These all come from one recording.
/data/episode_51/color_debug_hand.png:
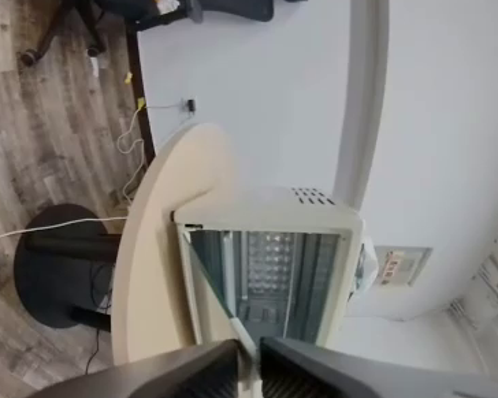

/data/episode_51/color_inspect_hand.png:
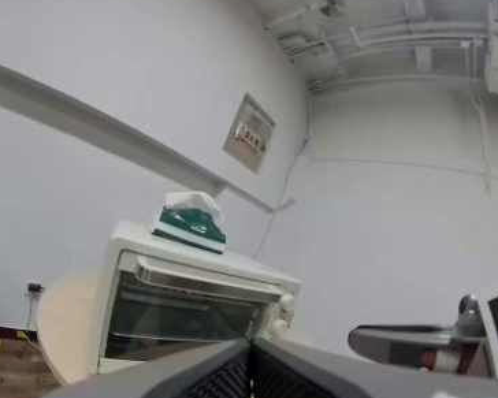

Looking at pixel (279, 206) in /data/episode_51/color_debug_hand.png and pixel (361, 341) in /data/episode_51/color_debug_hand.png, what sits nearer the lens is pixel (279, 206) in /data/episode_51/color_debug_hand.png.
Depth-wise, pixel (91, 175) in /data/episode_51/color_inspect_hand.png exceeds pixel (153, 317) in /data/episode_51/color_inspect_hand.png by 72.2 centimeters.
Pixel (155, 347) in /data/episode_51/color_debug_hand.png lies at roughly 21.8 centimeters from the camera.
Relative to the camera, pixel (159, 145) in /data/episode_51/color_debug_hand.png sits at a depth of 132.5 centimeters.
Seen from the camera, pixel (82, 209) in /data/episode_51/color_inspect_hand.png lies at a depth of 100.5 centimeters.
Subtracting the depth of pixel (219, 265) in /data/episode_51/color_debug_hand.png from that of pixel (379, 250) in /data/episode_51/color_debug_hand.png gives 104.0 centimeters.
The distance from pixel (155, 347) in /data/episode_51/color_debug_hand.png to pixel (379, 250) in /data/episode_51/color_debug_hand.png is 160.5 centimeters.
